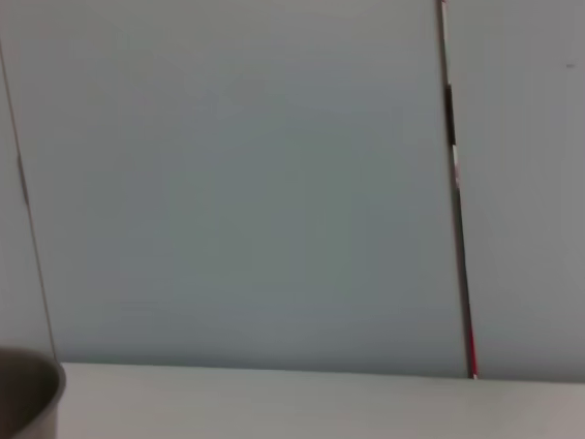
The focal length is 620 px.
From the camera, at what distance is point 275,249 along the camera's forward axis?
51.1 cm

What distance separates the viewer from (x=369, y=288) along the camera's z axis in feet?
1.597

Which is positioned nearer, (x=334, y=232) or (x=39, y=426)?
(x=39, y=426)

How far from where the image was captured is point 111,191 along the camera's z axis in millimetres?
562

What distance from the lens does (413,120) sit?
1.469ft

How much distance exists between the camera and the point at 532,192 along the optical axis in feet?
1.403

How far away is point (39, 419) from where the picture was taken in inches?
9.11

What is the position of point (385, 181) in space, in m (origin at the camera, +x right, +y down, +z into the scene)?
(0.069, -0.028, 0.465)

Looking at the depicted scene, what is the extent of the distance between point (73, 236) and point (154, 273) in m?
0.090

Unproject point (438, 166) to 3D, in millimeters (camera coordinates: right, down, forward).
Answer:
(104, -38, 448)

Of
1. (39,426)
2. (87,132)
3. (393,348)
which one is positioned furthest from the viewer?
(87,132)

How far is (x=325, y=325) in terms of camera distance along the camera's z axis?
1.668ft

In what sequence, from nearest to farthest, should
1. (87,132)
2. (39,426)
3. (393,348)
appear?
(39,426) < (393,348) < (87,132)

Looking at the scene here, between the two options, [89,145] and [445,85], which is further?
[89,145]

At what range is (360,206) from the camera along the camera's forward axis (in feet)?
1.562

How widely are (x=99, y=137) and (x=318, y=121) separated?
20.6cm

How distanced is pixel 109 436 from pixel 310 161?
9.61 inches

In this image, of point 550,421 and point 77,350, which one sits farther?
point 77,350

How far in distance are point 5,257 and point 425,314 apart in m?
0.414

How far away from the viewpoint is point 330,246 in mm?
492

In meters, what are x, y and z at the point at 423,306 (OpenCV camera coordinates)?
(0.099, 0.066, 0.474)

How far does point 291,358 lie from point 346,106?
21.4 cm

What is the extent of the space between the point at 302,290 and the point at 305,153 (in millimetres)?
113
